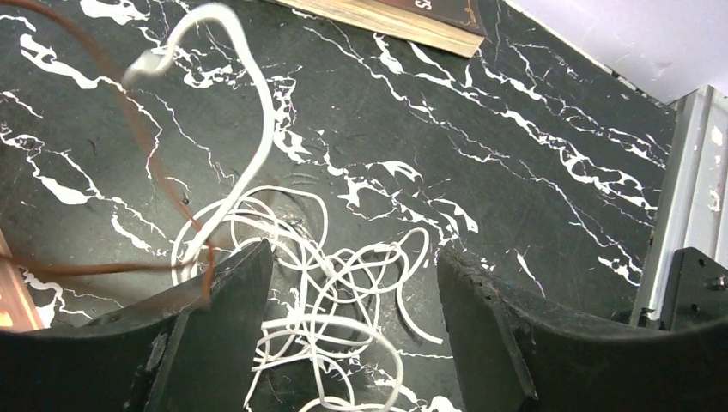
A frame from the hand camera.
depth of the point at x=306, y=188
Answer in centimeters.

23 centimeters or so.

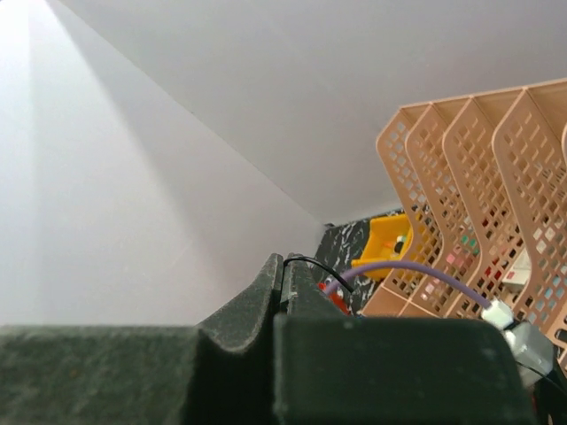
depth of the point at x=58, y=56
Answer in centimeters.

88 centimeters or so.

